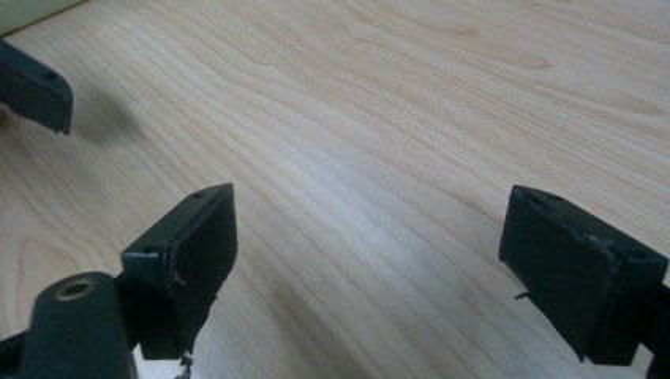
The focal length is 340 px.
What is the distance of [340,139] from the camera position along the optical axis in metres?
0.15

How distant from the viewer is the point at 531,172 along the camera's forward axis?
136 millimetres

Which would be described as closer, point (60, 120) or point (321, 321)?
point (321, 321)

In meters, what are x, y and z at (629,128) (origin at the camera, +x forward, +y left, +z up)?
(0.146, -0.127, 0.026)

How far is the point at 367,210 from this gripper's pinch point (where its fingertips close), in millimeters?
19

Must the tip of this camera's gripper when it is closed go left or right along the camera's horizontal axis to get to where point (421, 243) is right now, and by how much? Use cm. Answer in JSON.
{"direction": "right", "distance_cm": 2.2}

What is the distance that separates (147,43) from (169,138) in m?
0.08

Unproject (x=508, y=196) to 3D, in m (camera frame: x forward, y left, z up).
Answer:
(0.131, -0.066, -0.003)

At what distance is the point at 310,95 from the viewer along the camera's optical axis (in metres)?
0.17

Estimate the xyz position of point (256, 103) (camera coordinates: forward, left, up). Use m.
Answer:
(0.167, 0.038, 0.042)

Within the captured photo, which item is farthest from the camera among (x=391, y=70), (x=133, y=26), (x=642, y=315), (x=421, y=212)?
(x=133, y=26)

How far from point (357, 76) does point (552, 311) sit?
0.13 m

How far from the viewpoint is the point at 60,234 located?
13.2 cm

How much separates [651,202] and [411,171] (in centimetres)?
8.8

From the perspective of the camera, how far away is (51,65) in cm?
19.2

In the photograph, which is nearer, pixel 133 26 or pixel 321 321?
pixel 321 321

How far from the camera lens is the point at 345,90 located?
169 millimetres

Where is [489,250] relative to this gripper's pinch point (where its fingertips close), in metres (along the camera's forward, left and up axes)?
(0.007, -0.045, -0.015)

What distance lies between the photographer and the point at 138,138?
0.16m

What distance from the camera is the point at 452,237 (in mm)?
123

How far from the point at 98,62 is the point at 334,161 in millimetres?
153

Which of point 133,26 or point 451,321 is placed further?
point 133,26

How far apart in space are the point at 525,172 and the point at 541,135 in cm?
2.3

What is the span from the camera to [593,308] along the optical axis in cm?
6.7

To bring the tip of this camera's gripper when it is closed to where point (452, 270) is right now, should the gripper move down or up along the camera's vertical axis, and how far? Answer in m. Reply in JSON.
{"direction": "down", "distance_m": 0.021}

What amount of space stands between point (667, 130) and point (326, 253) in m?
0.15

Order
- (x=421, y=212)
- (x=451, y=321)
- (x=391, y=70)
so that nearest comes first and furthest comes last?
(x=451, y=321), (x=421, y=212), (x=391, y=70)
